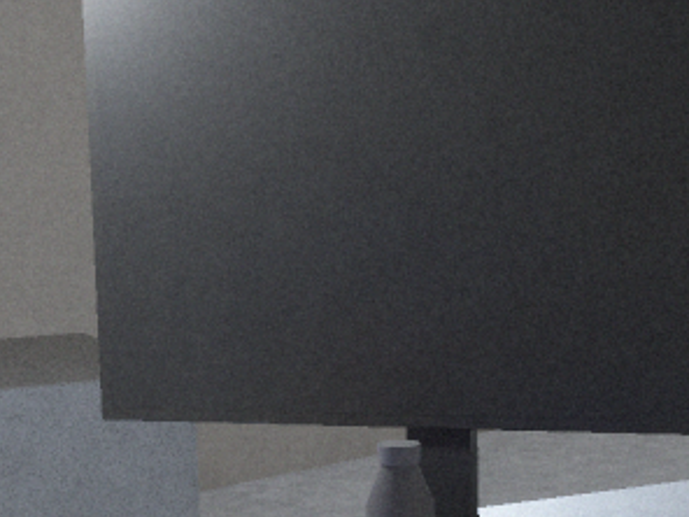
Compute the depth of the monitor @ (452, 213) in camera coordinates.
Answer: Approximately 1.56 m
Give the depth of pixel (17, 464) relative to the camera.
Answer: Approximately 2.83 m
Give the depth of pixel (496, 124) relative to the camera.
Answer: Approximately 1.54 m
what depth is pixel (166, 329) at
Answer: Approximately 1.64 m
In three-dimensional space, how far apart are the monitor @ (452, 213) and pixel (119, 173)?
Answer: Approximately 0.29 m
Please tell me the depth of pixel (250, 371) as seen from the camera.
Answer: Approximately 1.62 m
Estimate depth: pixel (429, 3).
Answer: Approximately 1.55 m
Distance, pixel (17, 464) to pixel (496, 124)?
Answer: Approximately 1.48 m
